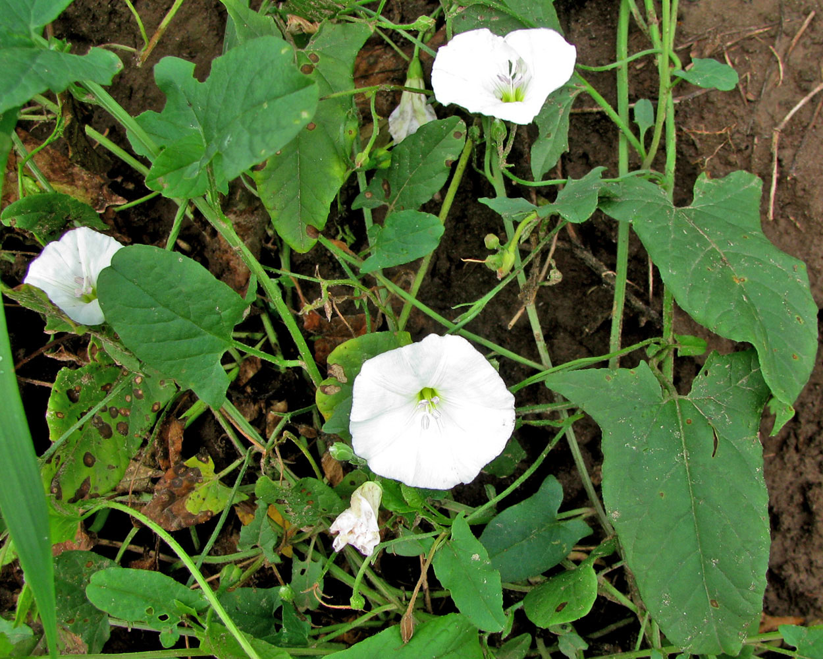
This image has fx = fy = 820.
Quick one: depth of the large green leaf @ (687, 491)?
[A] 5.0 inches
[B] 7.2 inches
[A]
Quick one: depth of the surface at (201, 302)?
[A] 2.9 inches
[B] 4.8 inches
[B]
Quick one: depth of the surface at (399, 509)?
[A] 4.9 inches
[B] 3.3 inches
[A]
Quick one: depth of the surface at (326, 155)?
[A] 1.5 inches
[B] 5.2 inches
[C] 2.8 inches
[B]
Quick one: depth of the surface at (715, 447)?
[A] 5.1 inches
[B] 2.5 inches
[A]
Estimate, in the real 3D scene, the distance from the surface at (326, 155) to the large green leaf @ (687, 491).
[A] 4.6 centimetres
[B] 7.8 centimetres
[B]
